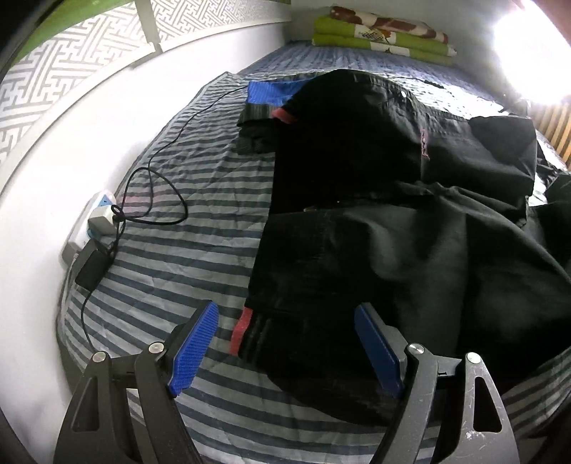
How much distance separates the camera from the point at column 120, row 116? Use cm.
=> 30.3 cm.
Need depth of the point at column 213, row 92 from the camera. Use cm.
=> 51.0 cm.
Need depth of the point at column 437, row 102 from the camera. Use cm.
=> 37.5 cm.
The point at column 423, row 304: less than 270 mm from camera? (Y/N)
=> Y.
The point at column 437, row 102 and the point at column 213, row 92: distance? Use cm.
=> 61.9 cm.
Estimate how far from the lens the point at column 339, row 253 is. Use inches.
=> 6.6 in.
